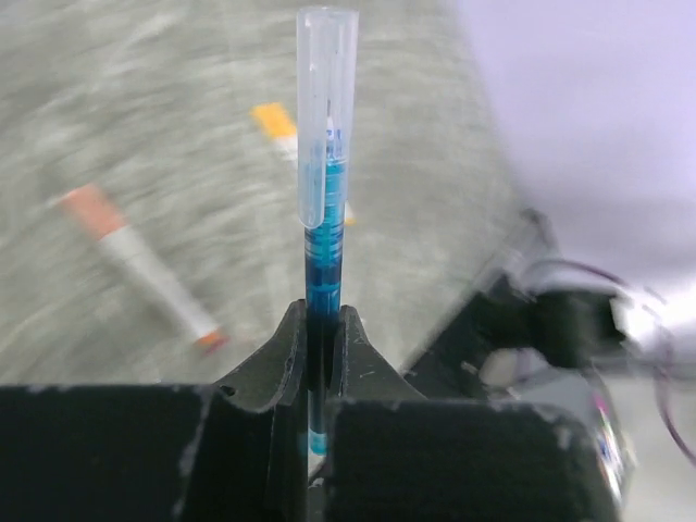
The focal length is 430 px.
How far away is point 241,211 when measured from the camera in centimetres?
32.4

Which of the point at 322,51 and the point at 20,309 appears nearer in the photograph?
the point at 322,51

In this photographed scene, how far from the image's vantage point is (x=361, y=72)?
0.448m

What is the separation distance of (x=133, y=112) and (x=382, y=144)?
9.96 inches

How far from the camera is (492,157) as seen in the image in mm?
633

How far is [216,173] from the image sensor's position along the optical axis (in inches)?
12.35

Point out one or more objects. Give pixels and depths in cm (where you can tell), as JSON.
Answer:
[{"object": "clear pen cap", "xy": [326, 120]}, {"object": "blue pen", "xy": [322, 272], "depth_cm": 10.8}]

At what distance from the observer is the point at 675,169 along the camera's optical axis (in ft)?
1.923

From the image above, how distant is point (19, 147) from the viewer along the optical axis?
23.2cm

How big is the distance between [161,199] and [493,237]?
0.456m

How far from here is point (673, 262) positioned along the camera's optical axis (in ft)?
2.096

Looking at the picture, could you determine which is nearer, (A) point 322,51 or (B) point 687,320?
(A) point 322,51

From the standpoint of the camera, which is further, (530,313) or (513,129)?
(513,129)

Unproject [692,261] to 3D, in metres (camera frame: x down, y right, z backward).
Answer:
(-0.003, 0.512, -0.624)

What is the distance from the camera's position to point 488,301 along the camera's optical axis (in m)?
0.530

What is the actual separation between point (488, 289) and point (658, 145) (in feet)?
1.049

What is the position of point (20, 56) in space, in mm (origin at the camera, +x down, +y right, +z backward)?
(-118, -185, -239)

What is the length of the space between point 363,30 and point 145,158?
0.302 metres
